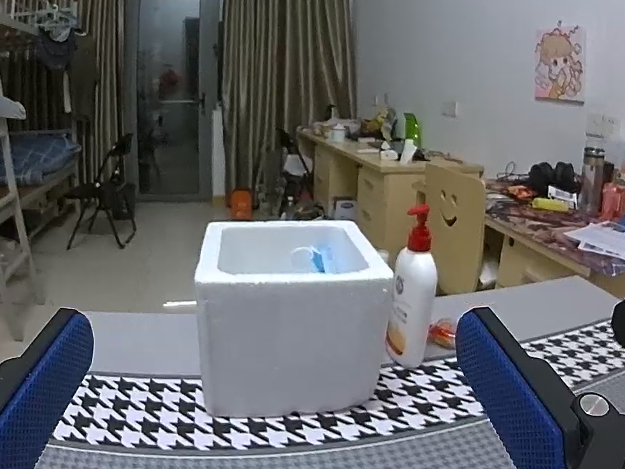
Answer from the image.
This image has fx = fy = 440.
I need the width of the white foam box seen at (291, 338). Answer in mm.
173
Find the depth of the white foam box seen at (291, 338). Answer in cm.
38.2
